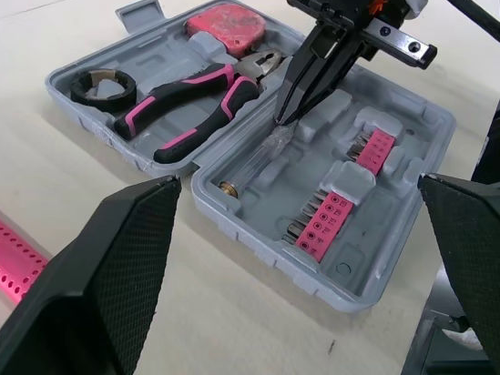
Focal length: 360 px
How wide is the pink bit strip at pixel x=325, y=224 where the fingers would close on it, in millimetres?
16 millimetres.
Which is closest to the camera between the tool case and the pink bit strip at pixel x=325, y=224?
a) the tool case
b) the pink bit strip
b)
